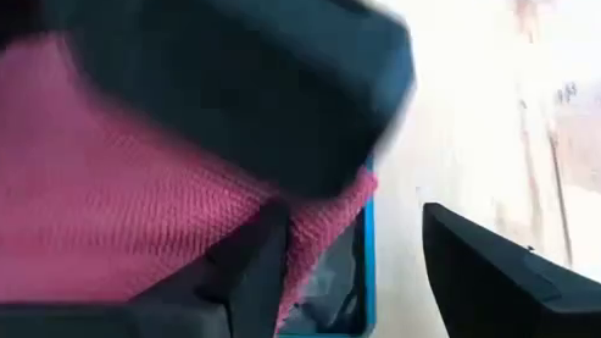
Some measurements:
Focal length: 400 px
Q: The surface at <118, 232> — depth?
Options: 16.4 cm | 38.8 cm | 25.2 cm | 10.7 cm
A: 10.7 cm
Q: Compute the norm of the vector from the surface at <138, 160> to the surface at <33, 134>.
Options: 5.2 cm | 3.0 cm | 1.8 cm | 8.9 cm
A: 3.0 cm
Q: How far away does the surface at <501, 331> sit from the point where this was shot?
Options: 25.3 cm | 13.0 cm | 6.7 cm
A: 6.7 cm
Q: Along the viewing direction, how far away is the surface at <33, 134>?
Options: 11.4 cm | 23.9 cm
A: 11.4 cm
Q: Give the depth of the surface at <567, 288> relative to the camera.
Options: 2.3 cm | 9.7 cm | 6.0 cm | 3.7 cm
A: 6.0 cm
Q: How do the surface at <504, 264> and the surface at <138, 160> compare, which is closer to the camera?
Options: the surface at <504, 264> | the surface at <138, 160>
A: the surface at <504, 264>
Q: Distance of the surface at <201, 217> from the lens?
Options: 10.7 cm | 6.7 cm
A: 10.7 cm
